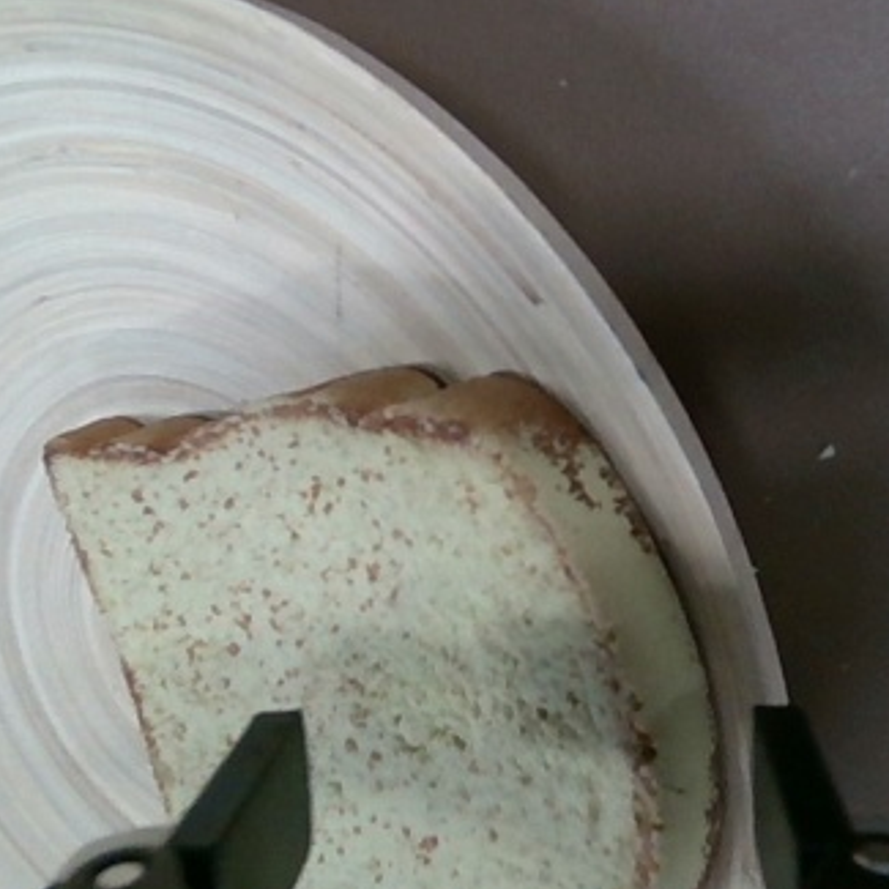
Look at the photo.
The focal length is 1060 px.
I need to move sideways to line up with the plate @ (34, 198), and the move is 0.107 m left.
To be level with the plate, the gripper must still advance 0.069 m.
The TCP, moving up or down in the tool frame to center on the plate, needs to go 0.088 m up.
